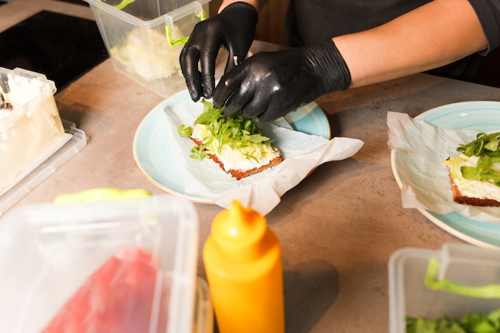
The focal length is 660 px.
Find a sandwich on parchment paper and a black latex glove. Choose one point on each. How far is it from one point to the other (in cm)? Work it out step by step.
Sandwich on parchment paper: at (231, 142), depth ≈ 91.0 cm
Black latex glove: at (282, 81), depth ≈ 85.7 cm
Offset in the image plane ≈ 10.2 cm
Depth offset = 91.0 − 85.7 = 5.3 cm
Total distance = √(offset in the image plane² + depth offset²) = √(10.2² + 5.3²) = 11.5 cm
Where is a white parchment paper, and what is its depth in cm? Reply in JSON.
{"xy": [258, 183], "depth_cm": 84.5}
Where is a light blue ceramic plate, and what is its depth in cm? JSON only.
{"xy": [164, 160], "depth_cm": 91.2}
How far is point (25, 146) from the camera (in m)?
0.89
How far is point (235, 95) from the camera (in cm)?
87.4
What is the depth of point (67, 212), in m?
0.65
